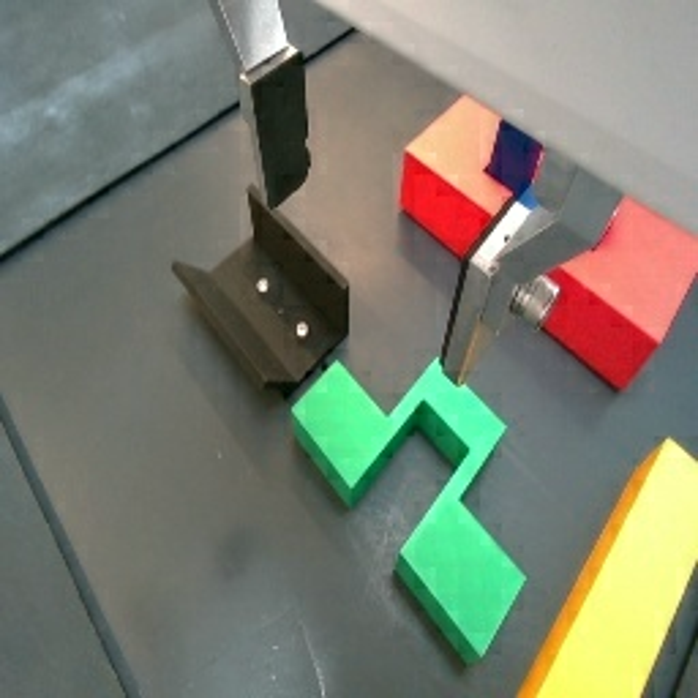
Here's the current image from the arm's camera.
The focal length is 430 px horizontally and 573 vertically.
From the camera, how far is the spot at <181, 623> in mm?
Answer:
I'd estimate 266 millimeters.
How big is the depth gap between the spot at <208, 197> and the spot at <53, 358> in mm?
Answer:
It's 85 millimeters deeper.
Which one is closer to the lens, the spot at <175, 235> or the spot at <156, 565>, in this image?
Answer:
The spot at <156, 565> is in front.
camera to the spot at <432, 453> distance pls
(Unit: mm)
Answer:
It's about 315 millimeters away.
